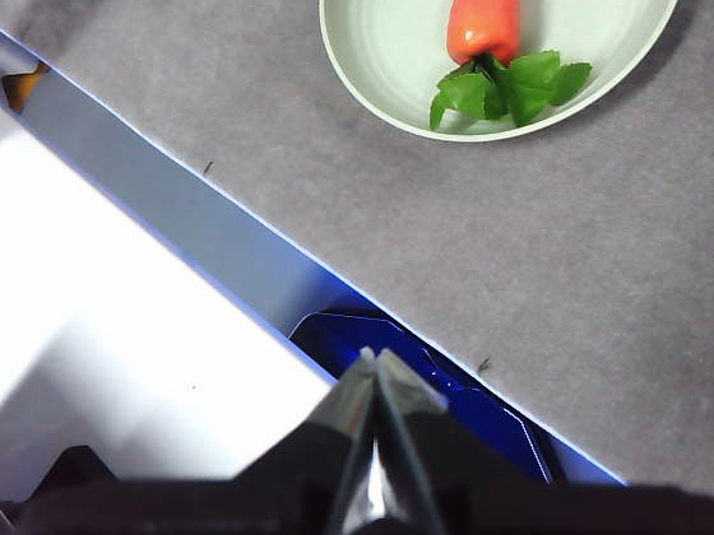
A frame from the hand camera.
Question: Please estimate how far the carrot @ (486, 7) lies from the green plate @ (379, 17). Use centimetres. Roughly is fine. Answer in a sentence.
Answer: The straight-line distance between the carrot @ (486, 7) and the green plate @ (379, 17) is 9 centimetres.

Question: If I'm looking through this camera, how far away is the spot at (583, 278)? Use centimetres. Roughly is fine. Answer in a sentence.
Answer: Relative to the camera, the spot at (583, 278) sits at a depth of 29 centimetres.

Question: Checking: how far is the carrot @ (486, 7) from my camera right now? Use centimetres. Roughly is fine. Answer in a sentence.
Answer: Looking through the camera, the carrot @ (486, 7) is about 29 centimetres away.

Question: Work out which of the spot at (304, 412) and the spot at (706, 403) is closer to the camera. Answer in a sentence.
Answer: The nearer to the camera, of the spot at (304, 412) and the spot at (706, 403), is the spot at (706, 403).

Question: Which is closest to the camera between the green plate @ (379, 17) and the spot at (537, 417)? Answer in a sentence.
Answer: Between the green plate @ (379, 17) and the spot at (537, 417), the one closer to the camera is the spot at (537, 417).

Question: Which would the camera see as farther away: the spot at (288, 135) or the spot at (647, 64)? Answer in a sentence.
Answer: Of the spot at (288, 135) and the spot at (647, 64), the more distant from the viewpoint is the spot at (288, 135).

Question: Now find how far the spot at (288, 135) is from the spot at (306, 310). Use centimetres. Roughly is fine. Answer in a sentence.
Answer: As the crow flies, the spot at (306, 310) to the spot at (288, 135) is 86 centimetres.

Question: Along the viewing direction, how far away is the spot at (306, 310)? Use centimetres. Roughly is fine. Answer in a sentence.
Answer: In camera coordinates, the spot at (306, 310) has a depth of 121 centimetres.

